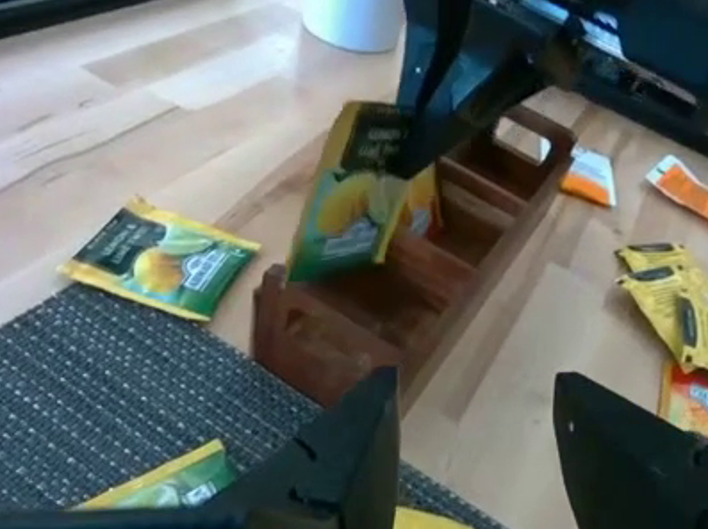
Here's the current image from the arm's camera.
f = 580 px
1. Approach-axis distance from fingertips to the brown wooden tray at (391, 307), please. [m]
0.202
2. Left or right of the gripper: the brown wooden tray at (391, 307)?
left
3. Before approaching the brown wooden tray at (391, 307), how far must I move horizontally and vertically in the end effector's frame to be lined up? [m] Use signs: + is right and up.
-0.034, -0.061
